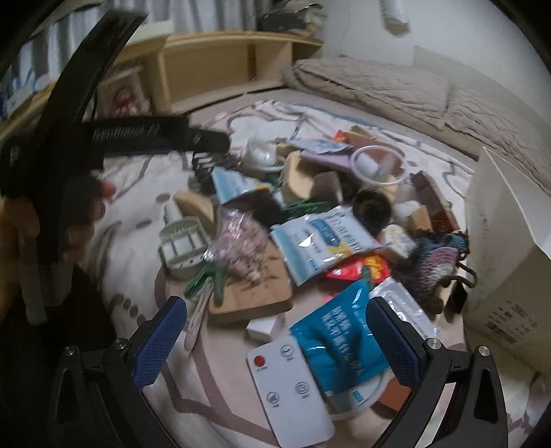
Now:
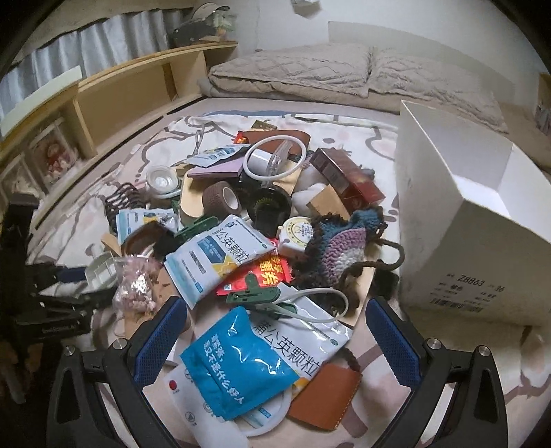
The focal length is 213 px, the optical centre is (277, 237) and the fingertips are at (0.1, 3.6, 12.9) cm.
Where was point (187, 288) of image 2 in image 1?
[297, 264]
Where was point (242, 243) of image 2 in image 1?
[355, 234]
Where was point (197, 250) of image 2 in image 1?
[311, 229]
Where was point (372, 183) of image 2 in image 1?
[452, 214]
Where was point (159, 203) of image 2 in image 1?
[252, 174]
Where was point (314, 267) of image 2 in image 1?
[413, 272]
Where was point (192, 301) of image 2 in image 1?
[302, 277]
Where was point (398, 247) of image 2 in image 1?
[472, 273]
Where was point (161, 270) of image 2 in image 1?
[268, 238]
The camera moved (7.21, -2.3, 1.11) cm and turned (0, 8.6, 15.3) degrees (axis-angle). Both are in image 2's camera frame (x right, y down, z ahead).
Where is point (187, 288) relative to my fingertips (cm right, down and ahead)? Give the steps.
Match in image 1: (297, 264)
Lens distortion: too large to triangulate
Depth ≈ 16.3 cm
Right of the camera ≈ -7.6 cm
Down from the camera ≈ 4.3 cm
From the fingertips = (right, down, depth) − fingertips = (-7.6, 4.3, 16.3) − (0.1, 3.6, 12.9) = (-7.7, 0.7, 3.4) cm
Would the fingertips close on that exact spot? no
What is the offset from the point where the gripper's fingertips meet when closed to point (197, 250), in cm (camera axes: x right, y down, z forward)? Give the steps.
Match in image 1: (311, 229)
Lens distortion: small
With the camera's turn undone = (311, 229) rotated by (0, -8.6, -15.3) degrees = (276, 225)
Parallax in x = 276 − 197 = 79 px
Pixels from centre = 276 − 277 = -1 px
Depth = (focal length × move right − pixels from centre × move ahead) ÷ parallax = (213 × 7.21 − (-1) × 1.11) ÷ 79 = (1535.73 − (-1.11)) ÷ 79 = 1536.84 ÷ 79 = 19.5 cm
Right of the camera ≈ -7.8 cm
Down from the camera ≈ 1.3 cm
From the fingertips = (right, down, depth) − fingertips = (-7.8, 1.3, 19.5) − (0.1, 3.6, 12.9) = (-7.9, -2.3, 6.6) cm
Would the fingertips close on that exact spot? no
